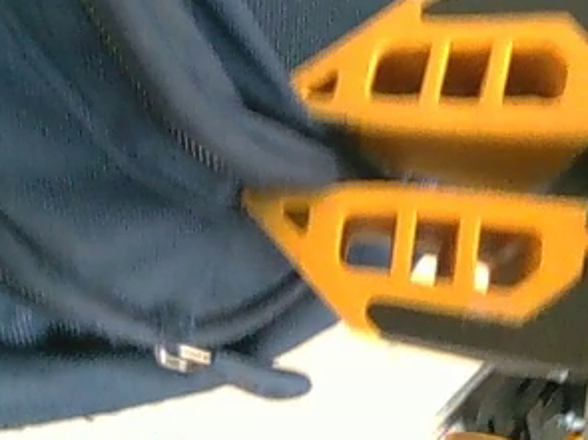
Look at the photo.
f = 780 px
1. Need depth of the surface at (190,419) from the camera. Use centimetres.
27.7 centimetres.
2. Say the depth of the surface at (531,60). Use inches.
I'd estimate 4.9 inches.
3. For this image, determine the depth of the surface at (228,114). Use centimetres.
Somewhere near 14.1 centimetres.
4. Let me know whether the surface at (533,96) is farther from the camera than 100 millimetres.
yes
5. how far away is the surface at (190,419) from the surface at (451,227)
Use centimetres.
About 18.3 centimetres apart.
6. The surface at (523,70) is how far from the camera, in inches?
It's 5.0 inches away.
